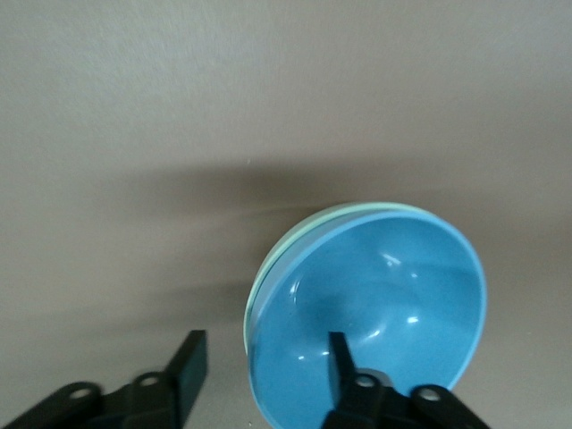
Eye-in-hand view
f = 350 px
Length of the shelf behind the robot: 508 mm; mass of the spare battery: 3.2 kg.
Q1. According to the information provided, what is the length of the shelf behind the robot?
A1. 508 mm

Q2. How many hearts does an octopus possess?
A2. Three hearts

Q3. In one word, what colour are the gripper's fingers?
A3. Black

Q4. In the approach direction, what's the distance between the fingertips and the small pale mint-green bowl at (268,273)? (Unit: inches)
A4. Ignoring sideways offset, the small pale mint-green bowl at (268,273) is ahead of the fingertips along the approach axis by 0.4 in.

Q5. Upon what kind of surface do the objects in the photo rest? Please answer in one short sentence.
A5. They rest on a plain, smooth surface of a greyish-beige colour.

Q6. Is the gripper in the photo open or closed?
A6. It is open.

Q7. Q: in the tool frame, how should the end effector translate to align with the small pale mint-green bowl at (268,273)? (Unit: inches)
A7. Before approaching the small pale mint-green bowl at (268,273), the arm must first move 0.0 in to the right and 1.4 in up.

